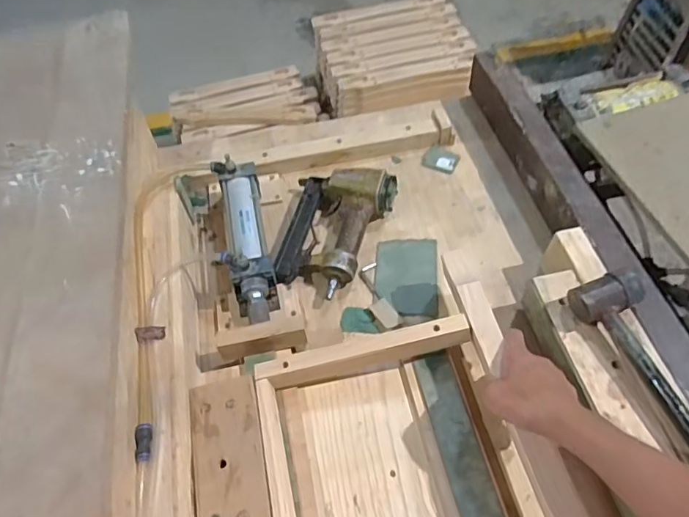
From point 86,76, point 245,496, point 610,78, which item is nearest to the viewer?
point 245,496

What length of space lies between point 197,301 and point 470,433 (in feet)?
1.407

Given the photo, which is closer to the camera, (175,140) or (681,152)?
(681,152)

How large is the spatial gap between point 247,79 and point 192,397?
163.4cm

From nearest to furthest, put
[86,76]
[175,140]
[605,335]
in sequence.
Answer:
[605,335] → [86,76] → [175,140]

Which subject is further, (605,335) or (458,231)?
(458,231)

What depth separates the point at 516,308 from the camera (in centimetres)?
74.3

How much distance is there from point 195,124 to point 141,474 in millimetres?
1459

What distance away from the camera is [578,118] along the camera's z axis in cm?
82.7

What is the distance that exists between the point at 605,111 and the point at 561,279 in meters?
0.339

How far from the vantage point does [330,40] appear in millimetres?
1864

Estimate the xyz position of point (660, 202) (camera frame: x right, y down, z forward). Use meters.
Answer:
(0.417, -0.074, 0.689)

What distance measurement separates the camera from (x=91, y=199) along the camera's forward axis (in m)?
0.690

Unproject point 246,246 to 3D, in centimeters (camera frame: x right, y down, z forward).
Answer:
(-14.2, -1.8, 73.5)

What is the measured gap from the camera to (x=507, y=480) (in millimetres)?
616

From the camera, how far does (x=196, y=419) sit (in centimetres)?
59.7

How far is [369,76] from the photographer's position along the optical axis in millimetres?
1705

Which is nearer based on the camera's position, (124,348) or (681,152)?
(124,348)

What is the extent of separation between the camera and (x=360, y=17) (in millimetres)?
1941

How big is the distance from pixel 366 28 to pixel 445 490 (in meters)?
1.715

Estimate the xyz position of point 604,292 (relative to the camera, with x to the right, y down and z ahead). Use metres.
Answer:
(0.308, 0.040, 0.615)

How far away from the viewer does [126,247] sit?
67.4 centimetres

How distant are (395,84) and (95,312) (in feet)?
4.493
